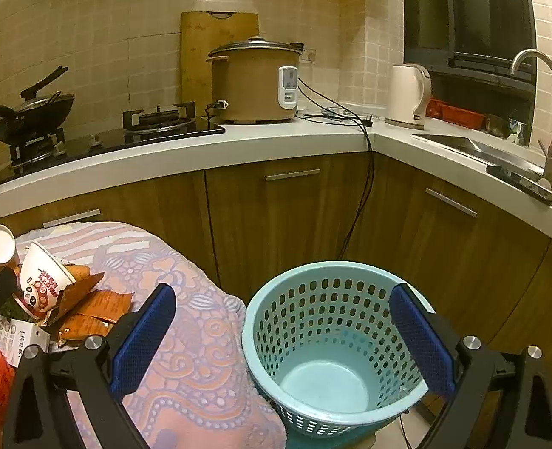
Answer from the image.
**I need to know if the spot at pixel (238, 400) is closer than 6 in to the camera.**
Nope.

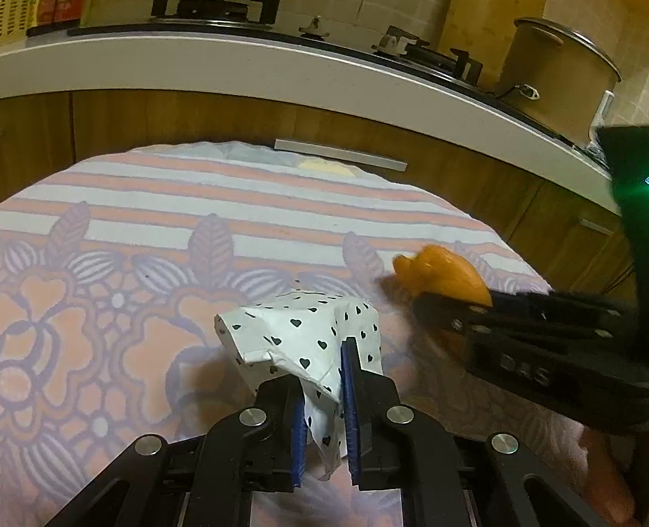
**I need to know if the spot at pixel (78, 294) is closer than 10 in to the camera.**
Yep.

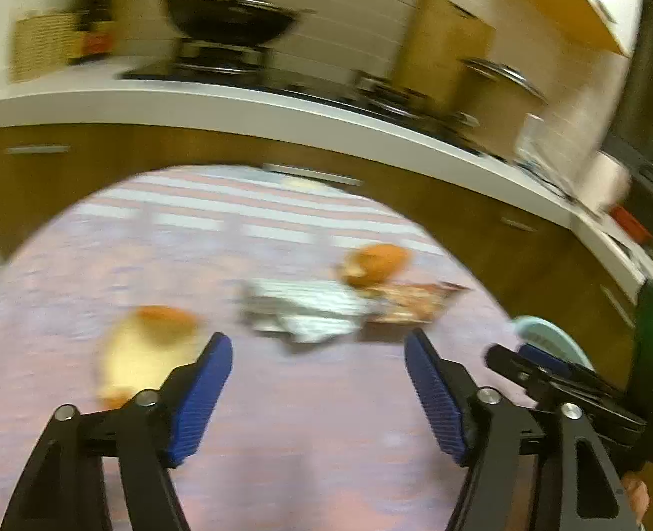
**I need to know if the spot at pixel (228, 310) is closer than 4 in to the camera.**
Nope.

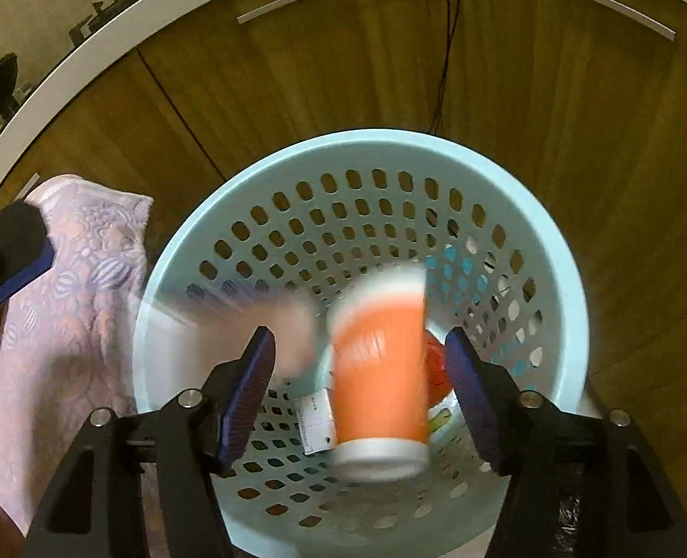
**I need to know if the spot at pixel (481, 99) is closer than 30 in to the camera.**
Yep.

